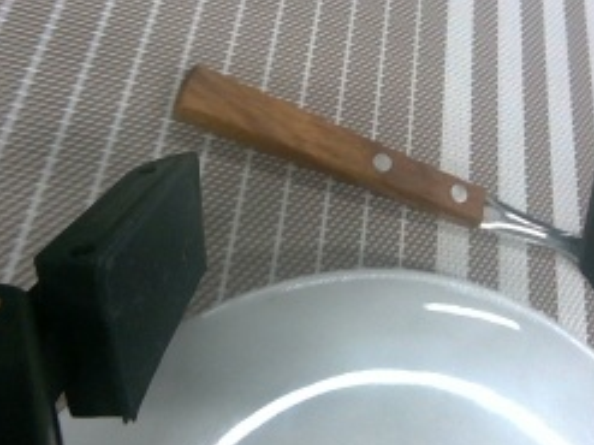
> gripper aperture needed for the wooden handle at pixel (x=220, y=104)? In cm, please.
1.4 centimetres.
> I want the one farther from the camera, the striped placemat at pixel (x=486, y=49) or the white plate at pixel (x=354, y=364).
The striped placemat.
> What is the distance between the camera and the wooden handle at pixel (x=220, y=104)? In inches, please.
5.8 inches.
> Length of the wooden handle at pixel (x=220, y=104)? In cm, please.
9.8 centimetres.
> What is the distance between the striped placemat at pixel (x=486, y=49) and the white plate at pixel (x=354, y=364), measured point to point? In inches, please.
5.1 inches.
